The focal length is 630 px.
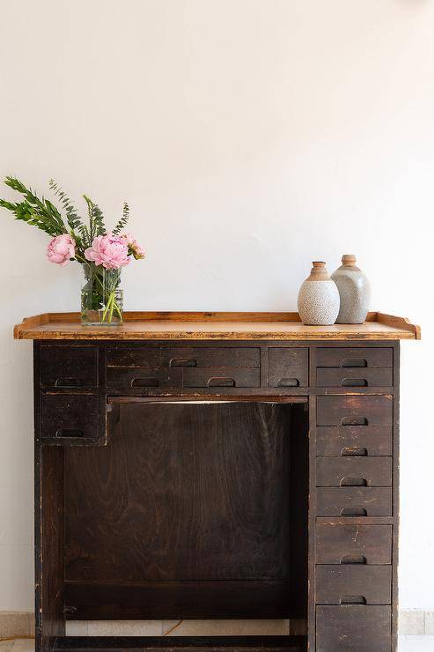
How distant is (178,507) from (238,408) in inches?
17.3

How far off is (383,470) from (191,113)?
55.7 inches

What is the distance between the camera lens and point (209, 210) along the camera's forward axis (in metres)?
2.34

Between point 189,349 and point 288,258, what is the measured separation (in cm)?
63

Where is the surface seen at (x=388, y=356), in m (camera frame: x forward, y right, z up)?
(1.96, 0.53, -0.09)

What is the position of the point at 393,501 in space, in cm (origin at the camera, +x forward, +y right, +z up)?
(197, 55, -55)

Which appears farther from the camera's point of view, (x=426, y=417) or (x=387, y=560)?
(x=426, y=417)

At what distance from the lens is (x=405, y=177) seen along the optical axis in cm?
235

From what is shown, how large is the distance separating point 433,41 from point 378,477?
1.58 metres

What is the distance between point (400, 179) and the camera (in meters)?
2.35

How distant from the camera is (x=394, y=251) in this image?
2359mm

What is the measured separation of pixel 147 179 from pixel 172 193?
11cm

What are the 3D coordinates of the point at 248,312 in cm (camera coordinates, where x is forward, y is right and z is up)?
(235, 12, 5)

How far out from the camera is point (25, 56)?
2293 mm

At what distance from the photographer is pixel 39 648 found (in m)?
1.98

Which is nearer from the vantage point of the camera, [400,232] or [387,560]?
[387,560]

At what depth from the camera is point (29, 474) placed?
236 cm

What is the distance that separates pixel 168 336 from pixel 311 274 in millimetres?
569

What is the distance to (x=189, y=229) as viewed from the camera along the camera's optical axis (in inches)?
92.0

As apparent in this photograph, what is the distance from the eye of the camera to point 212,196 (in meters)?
2.33
